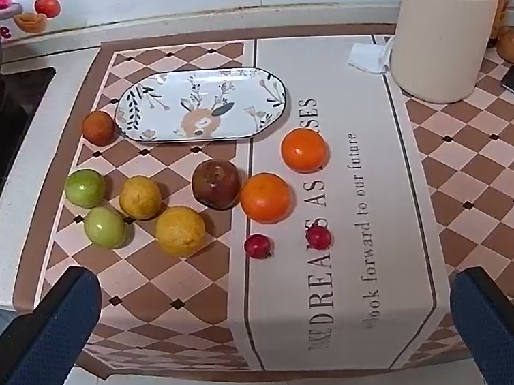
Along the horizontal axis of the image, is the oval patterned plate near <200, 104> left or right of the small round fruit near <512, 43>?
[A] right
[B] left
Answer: B
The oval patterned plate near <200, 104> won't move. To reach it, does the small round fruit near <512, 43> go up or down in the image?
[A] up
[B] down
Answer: B
